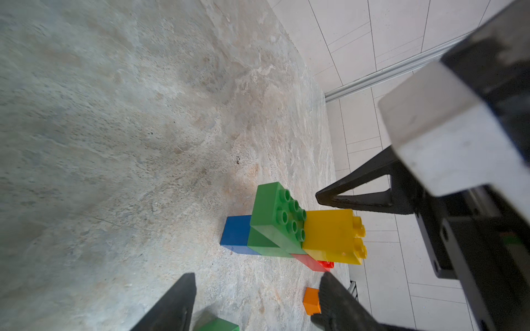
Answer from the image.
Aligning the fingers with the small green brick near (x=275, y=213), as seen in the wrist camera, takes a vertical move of 1.1 cm up.
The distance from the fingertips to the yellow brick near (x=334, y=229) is 7.3 cm.
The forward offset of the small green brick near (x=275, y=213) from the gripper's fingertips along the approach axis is 3.6 cm.
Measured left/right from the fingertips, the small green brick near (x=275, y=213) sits 1.2 cm right.
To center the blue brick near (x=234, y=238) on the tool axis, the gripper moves 2.3 cm left and 5.3 cm down.
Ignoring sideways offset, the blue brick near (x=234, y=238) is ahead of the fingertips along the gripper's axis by 7.9 cm.
